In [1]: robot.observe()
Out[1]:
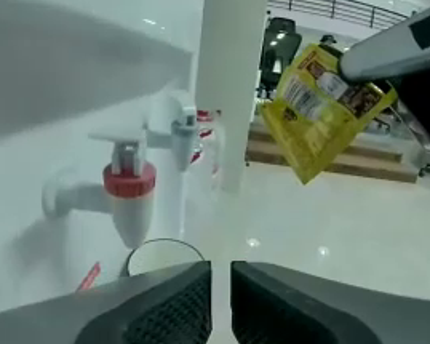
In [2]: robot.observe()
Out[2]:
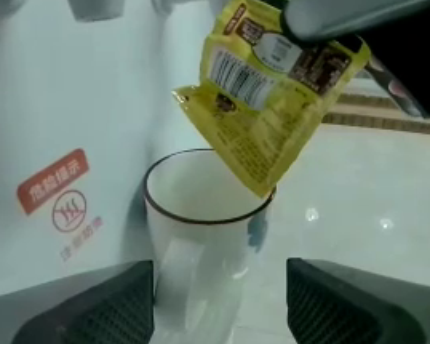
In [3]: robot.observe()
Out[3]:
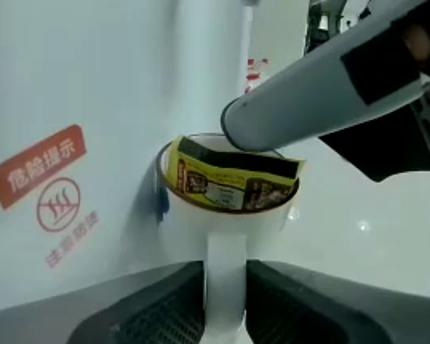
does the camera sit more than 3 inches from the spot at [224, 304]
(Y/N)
Y
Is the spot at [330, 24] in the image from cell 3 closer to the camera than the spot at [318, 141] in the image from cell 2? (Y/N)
N
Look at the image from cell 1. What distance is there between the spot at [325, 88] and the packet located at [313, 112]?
0.8 inches
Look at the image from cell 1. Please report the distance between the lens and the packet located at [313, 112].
6.8 inches
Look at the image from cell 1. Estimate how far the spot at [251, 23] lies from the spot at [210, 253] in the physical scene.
48.3 inches
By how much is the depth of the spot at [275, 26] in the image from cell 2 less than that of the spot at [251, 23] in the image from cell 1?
42.0 inches
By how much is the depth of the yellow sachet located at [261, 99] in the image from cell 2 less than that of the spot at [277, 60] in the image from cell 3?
41.0 inches
